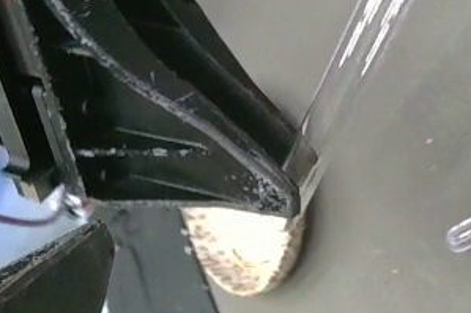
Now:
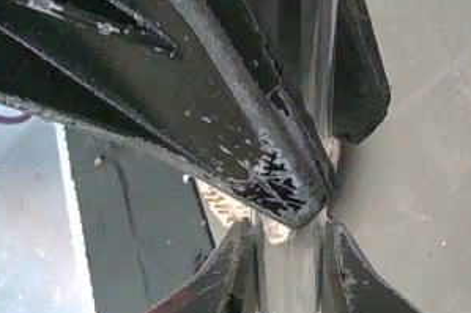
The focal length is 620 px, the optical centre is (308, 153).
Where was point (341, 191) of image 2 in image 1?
[312, 245]
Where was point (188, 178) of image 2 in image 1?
[191, 254]
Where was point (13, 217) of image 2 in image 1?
hidden
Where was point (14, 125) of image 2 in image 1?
[47, 228]
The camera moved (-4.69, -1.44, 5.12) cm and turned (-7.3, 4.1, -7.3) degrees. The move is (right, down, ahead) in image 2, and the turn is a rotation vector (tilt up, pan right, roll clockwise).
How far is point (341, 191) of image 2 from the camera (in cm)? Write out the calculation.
In image 1: (312, 245)
Lens distortion: small
With the camera's turn undone = (312, 245) rotated by (7.3, -4.1, 7.3) degrees = (261, 163)
Parallax in x = 261 - 341 = -80 px
Pixels from centre = 261 - 308 = -47 px
Depth = (focal length * move right - pixels from centre * move ahead) / parallax = (620 * (-4.69) - (-47) * 5.12) / (-80) = (-2907.8 - (-240.64)) / (-80) = -2667.16 / (-80) = 33.3 cm
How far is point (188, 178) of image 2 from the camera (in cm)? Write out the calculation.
In image 1: (191, 254)
Lens distortion: small
With the camera's turn undone = (191, 254) rotated by (7.3, -4.1, 7.3) degrees = (139, 157)
Parallax in x = 139 - 188 = -49 px
Pixels from centre = 139 - 308 = -169 px
Depth = (focal length * move right - pixels from centre * move ahead) / parallax = (620 * (-4.69) - (-169) * 5.12) / (-49) = (-2907.8 - (-865.28)) / (-49) = -2042.52 / (-49) = 41.7 cm
